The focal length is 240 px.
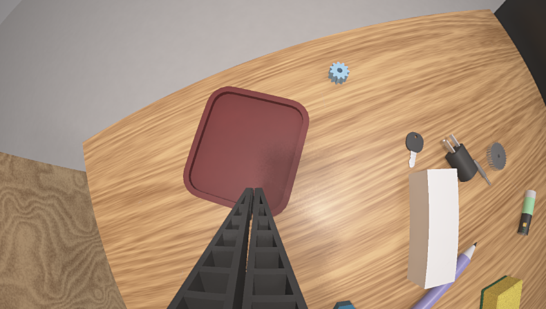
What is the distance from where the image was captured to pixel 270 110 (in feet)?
0.89

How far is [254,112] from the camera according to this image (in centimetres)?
27.2

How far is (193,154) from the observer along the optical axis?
0.849 ft

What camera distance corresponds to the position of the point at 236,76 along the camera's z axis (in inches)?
11.24

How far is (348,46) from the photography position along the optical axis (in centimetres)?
28.8

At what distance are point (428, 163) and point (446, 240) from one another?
98 mm

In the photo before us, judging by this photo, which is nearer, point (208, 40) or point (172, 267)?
point (172, 267)

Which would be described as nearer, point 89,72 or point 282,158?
point 282,158

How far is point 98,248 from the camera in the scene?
351 millimetres

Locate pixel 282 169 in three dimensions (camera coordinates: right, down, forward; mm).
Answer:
(10, 16, 258)

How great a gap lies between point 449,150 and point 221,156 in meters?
0.28

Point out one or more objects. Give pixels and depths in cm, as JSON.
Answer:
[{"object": "tray", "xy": [246, 147], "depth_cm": 26.5}, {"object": "gear", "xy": [338, 73], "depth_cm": 26.4}, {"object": "key", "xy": [414, 146], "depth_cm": 25.5}, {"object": "marker", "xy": [440, 290], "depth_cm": 20.6}, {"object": "plug", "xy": [460, 160], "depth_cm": 22.7}, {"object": "block", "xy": [433, 227], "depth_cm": 19.9}]

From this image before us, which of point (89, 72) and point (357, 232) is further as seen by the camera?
point (89, 72)

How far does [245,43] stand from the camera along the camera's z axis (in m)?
1.25

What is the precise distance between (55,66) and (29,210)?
206.1 centimetres

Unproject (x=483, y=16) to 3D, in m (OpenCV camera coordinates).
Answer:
(0.432, -0.283, 0.298)

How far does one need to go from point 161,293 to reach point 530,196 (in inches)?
21.63

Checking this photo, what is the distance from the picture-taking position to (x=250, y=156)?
10.34 inches
